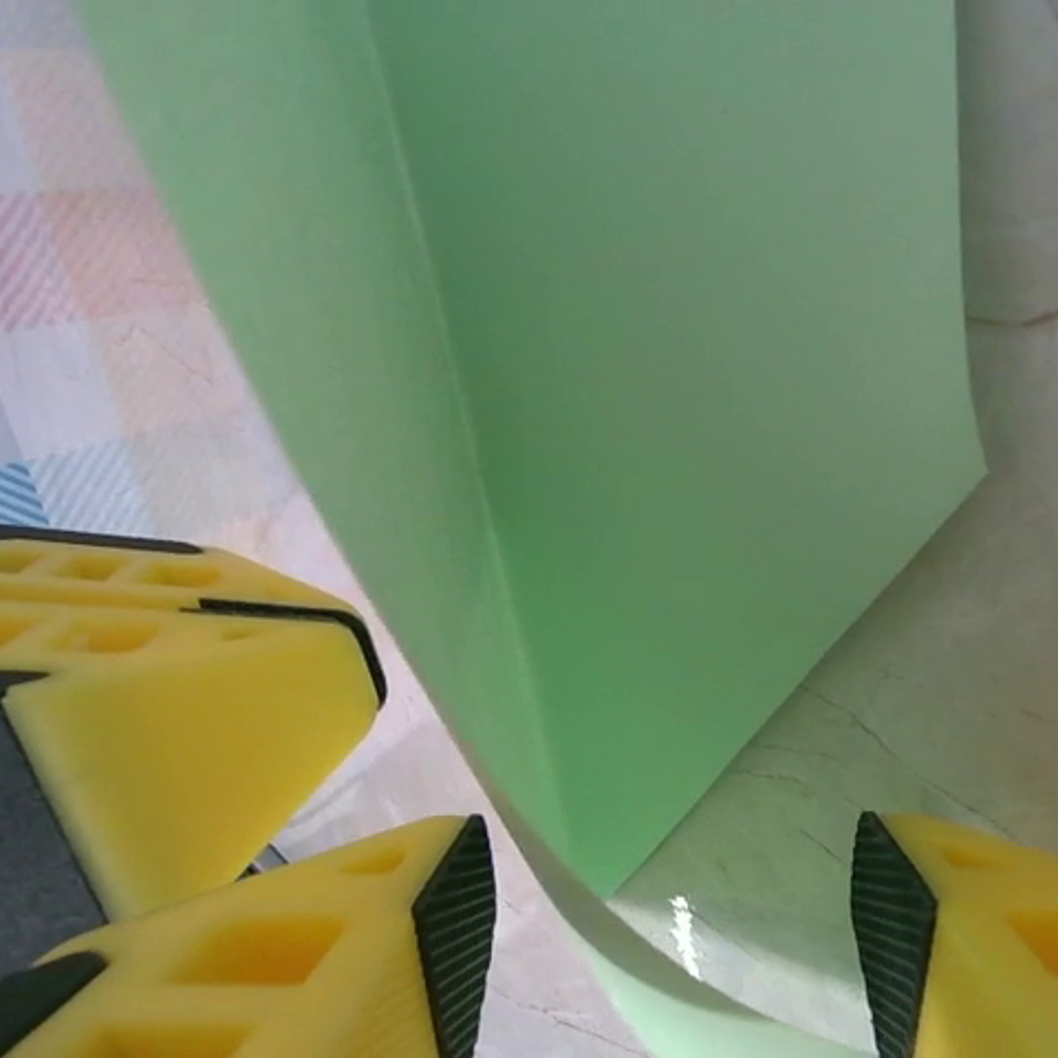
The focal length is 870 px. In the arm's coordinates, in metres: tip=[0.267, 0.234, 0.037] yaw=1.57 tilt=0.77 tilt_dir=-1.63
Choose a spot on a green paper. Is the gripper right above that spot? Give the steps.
Green paper: pixel (587, 281)
Going straight down, the gripper lands at: (828, 735)
Error right in the picture ~ -0.037 m
Error up in the picture ~ 0.054 m
Picture right, in the arm's axes = (cos(yaw), sin(yaw)) = (cos(1.57), sin(1.57)) = (0.001, 1.000)
Picture up, in the arm's axes = (-sin(yaw), cos(yaw)) = (-1.000, 0.001)
Move = error right * picture right + error up * picture up = -0.037 * (0.001, 1.000) + 0.054 * (-1.000, 0.001) = (-0.054, -0.037) m
New position = tip + move = (0.267, 0.234) + (-0.054, -0.037) = (0.213, 0.197) m
Distance to move = sqrt((-0.054)**2 + (-0.037)**2) = 0.065 m
Lined up (within 0.02 m)? 0.065 >= 0.02, so no
